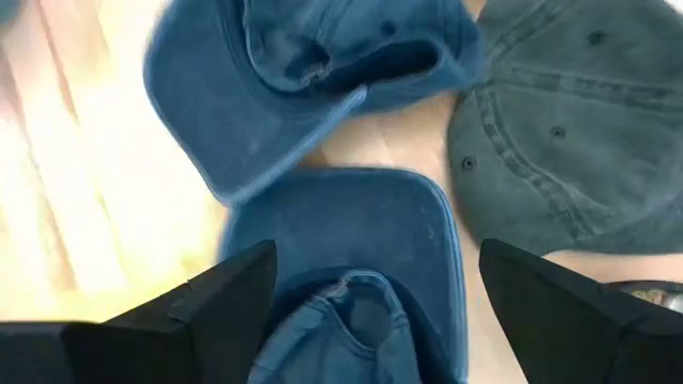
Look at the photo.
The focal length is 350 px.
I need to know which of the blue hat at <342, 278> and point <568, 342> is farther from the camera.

blue hat at <342, 278>

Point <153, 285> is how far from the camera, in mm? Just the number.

277

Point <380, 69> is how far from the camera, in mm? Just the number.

212

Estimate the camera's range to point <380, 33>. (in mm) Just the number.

216

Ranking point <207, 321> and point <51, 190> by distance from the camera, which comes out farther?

point <51, 190>

